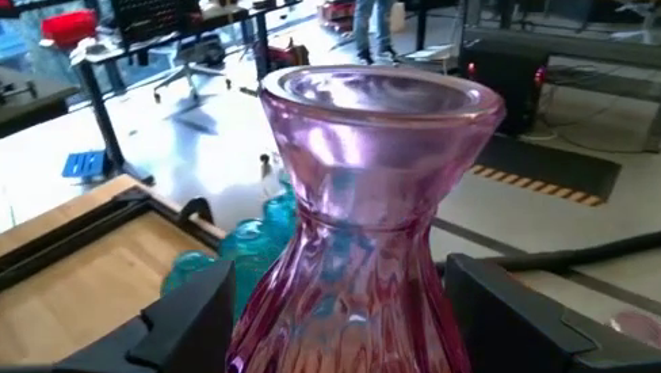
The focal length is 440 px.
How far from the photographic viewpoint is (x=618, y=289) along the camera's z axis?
1765mm

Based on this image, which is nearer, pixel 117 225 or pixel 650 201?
pixel 117 225

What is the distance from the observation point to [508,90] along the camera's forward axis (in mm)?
2751

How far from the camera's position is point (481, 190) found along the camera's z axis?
7.748 feet

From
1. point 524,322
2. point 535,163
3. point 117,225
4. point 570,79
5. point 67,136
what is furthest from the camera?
point 67,136

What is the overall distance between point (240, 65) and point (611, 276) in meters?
3.165

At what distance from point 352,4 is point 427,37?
1321mm

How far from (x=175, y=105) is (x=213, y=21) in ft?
4.078

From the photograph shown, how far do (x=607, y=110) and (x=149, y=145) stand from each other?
122.70 inches

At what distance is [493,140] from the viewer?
279.1cm

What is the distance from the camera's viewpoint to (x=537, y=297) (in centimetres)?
8.1

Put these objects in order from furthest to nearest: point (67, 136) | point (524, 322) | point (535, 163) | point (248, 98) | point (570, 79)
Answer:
point (248, 98)
point (67, 136)
point (570, 79)
point (535, 163)
point (524, 322)

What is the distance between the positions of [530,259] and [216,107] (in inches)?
102.87

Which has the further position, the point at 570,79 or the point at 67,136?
the point at 67,136

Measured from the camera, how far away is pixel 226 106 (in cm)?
353.8

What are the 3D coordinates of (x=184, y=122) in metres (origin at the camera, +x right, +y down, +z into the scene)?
(-1.130, -0.492, 3.332)

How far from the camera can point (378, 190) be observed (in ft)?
0.267

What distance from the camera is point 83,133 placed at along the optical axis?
311.9 cm

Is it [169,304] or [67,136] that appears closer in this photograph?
[169,304]

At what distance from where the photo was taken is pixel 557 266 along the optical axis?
1.875 metres

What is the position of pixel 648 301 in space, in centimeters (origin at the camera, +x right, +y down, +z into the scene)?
(118.5, 43.3, 170.8)

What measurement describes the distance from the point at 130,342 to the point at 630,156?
3.044 metres

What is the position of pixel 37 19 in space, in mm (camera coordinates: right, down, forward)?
(-2174, -1236, 3107)
